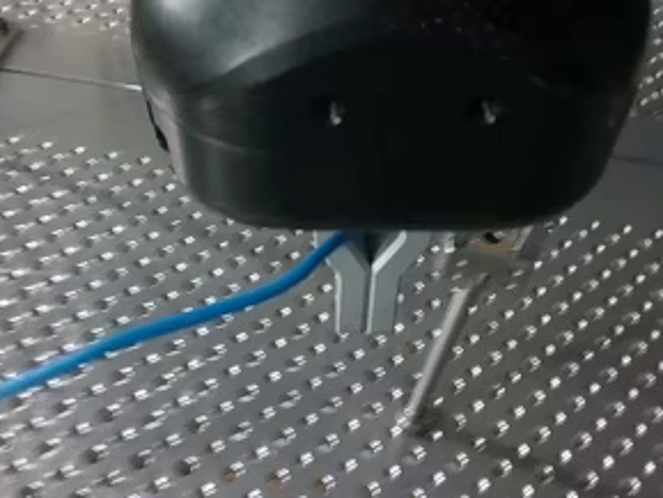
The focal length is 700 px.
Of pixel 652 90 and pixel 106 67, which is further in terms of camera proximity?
pixel 652 90

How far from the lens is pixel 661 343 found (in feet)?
1.25

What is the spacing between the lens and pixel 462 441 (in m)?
0.32

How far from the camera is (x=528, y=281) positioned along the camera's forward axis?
39.9 cm

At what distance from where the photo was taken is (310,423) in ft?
1.06

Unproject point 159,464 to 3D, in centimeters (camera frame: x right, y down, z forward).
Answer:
(-7.5, 9.4, 29.8)

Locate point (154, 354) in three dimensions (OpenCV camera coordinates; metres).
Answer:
(-0.086, 0.051, 0.336)

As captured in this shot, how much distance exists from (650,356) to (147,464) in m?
0.26

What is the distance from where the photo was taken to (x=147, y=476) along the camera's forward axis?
0.964ft

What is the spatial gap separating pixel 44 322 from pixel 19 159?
127 millimetres

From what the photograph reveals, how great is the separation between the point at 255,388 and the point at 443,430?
91mm

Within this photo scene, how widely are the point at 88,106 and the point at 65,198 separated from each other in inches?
3.38

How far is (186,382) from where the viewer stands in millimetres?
327

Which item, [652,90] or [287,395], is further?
[652,90]

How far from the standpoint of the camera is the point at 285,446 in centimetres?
31.1

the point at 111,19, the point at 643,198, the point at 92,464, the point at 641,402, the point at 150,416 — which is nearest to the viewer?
the point at 92,464

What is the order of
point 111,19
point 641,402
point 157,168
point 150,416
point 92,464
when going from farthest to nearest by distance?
point 111,19 → point 157,168 → point 641,402 → point 150,416 → point 92,464

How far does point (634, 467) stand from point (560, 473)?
3.7 cm

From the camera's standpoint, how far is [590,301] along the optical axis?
0.39 metres

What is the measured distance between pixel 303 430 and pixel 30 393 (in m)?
0.12

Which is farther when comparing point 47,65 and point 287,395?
point 47,65

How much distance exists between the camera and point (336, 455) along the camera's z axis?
12.26 inches

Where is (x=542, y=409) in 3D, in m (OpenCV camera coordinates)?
(0.103, 0.078, 0.341)
